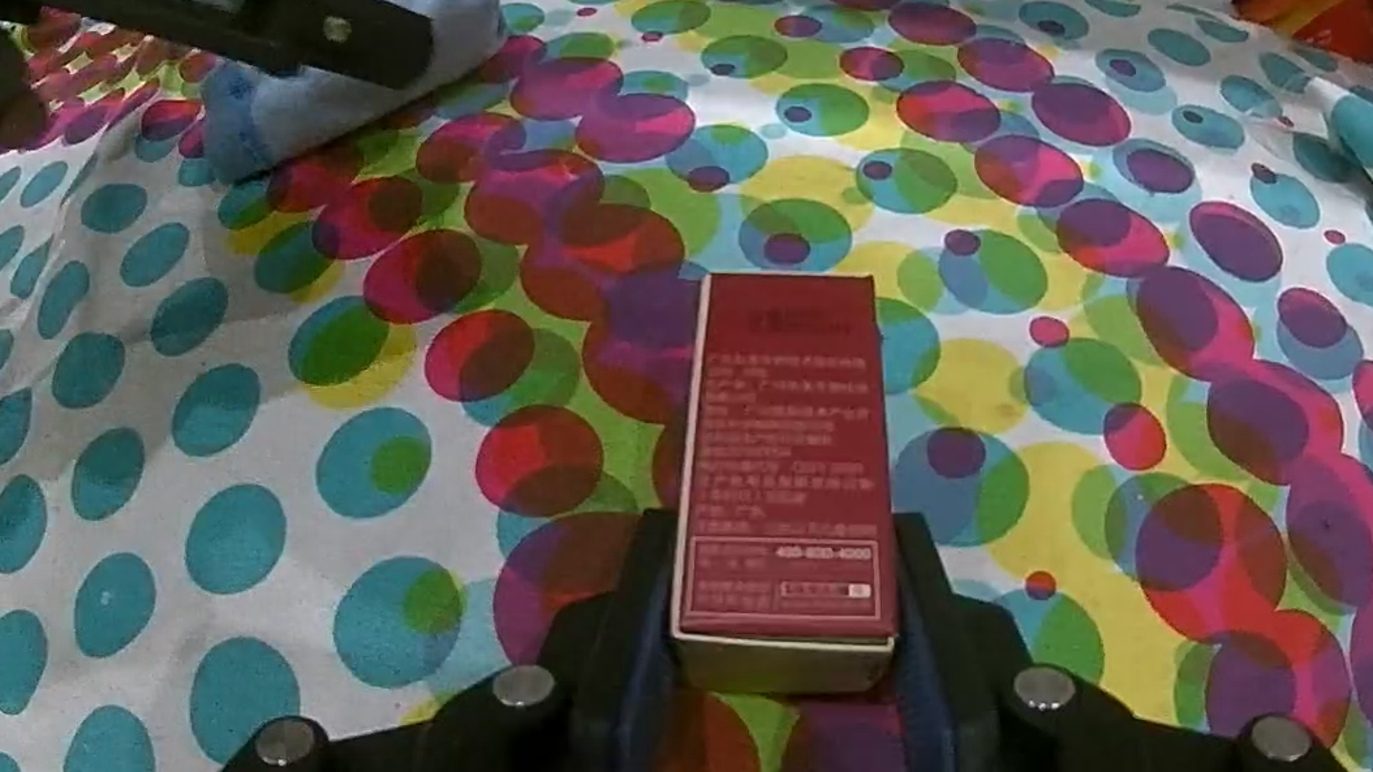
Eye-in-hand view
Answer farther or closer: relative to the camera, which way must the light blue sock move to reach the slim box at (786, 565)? closer
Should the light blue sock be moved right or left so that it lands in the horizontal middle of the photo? right
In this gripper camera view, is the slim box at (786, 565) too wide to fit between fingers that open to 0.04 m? no
